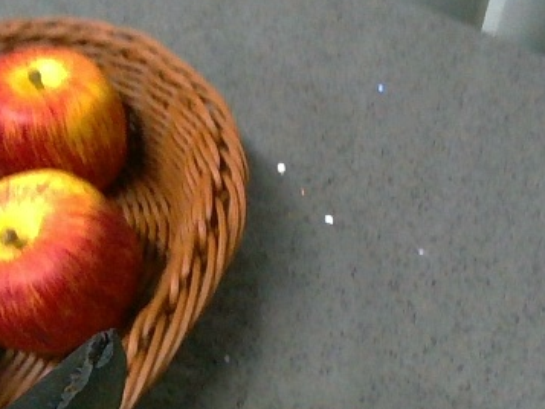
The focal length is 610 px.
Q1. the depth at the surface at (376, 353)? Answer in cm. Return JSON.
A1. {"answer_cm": 27.7}

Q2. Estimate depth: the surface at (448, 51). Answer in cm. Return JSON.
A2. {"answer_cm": 42.2}

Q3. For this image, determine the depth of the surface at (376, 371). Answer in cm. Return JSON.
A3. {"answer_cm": 27.1}

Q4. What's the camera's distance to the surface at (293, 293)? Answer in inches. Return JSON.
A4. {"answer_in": 11.8}

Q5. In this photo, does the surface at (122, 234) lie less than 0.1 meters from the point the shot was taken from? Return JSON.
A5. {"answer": false}

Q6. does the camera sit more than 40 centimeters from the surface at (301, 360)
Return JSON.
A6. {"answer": false}

